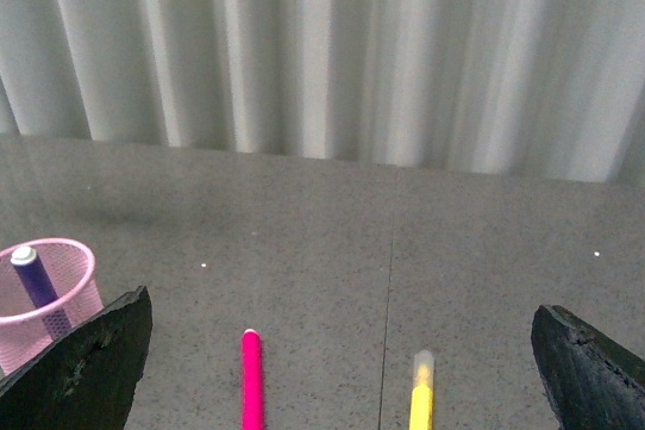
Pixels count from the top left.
- Lining up with the pink pen near <250, 404> — what's the left/right and up/down move for the gripper in centimetres? Return JSON. Use signs: + is right and up.
- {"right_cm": -4.7, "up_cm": -21.9}
- The purple pen near <36, 278> — how far ahead of the fingertips along the approach axis in centimetres? Return JSON.
- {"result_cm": 17.2}
- Is the purple pen near <36, 278> sitting left or right of the fingertips? Return JSON.
- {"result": "left"}
- How far forward until the jaws are level with the pink pen near <250, 404> in centimetres? Return JSON.
- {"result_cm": 14.4}
